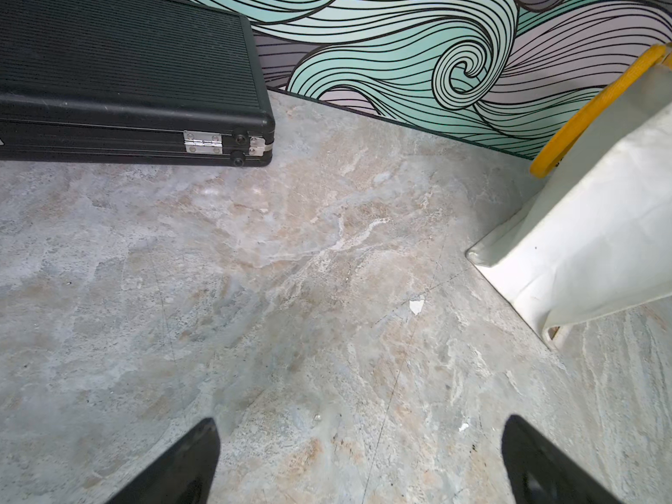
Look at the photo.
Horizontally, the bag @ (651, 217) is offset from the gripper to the right.
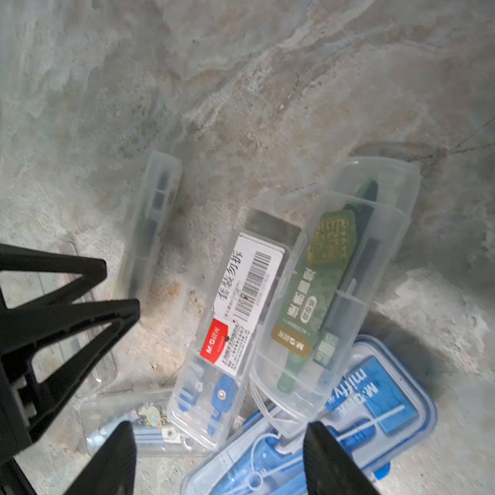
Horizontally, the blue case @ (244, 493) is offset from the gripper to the right.
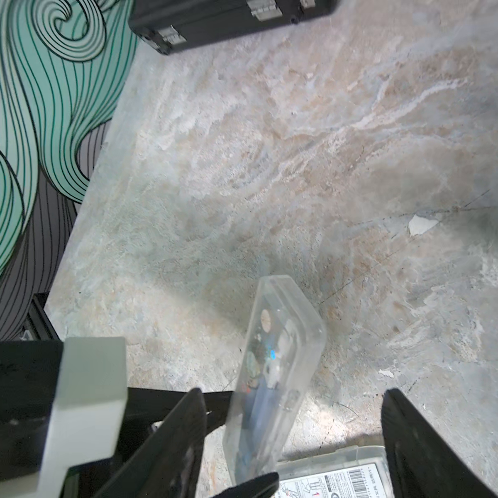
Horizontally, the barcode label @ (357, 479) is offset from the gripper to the right.
